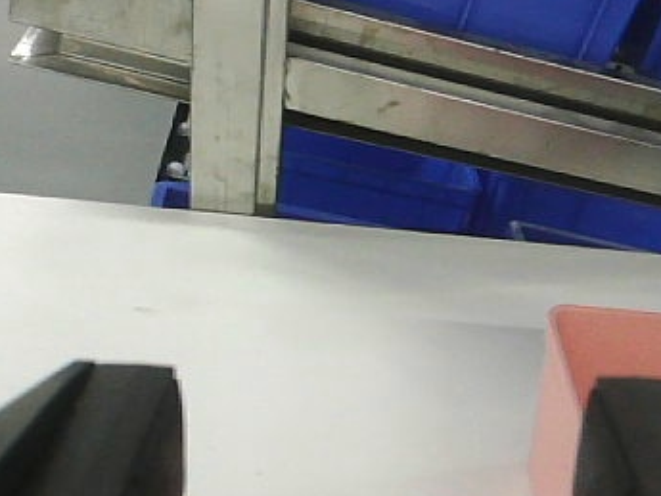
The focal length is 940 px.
Is the spot at pixel column 297, row 316 located more distant from the camera compared to the spot at pixel column 476, row 20?
no
How far does the spot at pixel column 562, row 69 lie from the point of view of this shot? (Unit: centimeters) Number only.
68
closer one? the spot at pixel column 87, row 213 / the spot at pixel column 370, row 450
spot at pixel column 370, row 450
What's the depth to the spot at pixel column 351, row 311? (Unit: centimeters) Number only.
61
what is distance of the spot at pixel column 514, row 108 to the camera
(Unit: centimeters) Number only.
68
What's the spatial distance between the spot at pixel column 297, row 316 and the spot at pixel column 87, row 213? (Unit: centimeters) Number only.
18
